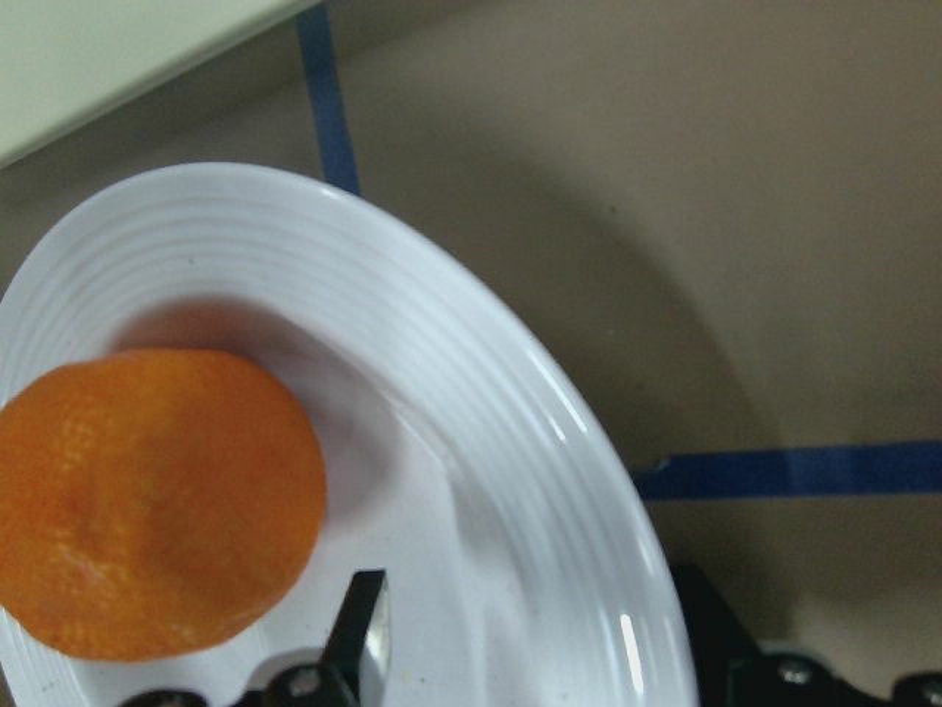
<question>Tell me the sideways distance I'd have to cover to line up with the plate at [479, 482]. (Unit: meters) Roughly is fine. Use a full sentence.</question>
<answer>The lateral offset of the plate at [479, 482] from the gripper fingertips is 0.01 meters to the left.</answer>
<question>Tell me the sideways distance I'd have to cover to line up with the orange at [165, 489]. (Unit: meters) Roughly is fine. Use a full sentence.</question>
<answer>The lateral offset of the orange at [165, 489] from the gripper fingertips is 0.07 meters to the left.</answer>
